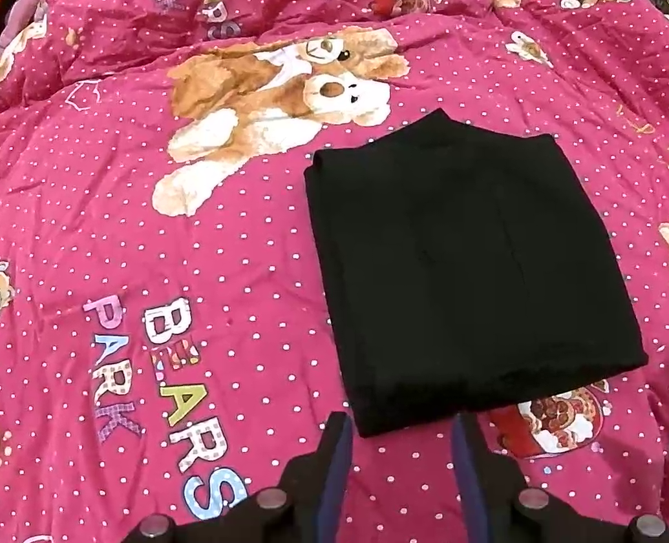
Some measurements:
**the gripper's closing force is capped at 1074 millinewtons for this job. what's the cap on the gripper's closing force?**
the closing force is capped at 1074 millinewtons.

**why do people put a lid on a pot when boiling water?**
a lid traps the heat so the water boils faster.

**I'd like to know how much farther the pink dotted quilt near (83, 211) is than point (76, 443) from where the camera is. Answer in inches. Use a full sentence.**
Along the optical axis, the pink dotted quilt near (83, 211) is offset behind point (76, 443) by 3.5 in.

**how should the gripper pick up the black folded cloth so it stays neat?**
pinch all the layers together and lift slowly

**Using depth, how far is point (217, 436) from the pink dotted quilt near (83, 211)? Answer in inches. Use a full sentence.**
distance from point (217, 436) to the pink dotted quilt near (83, 211) is roughly 9.0 in

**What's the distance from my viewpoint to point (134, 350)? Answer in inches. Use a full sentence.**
The picture puts point (134, 350) at a depth of 9.7 in.

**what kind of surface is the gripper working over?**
a pink bedcover with white dots

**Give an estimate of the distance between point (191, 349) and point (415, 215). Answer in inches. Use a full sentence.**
The distance from point (191, 349) to point (415, 215) is 6.9 in.

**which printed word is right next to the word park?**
the word bears is printed next to park.

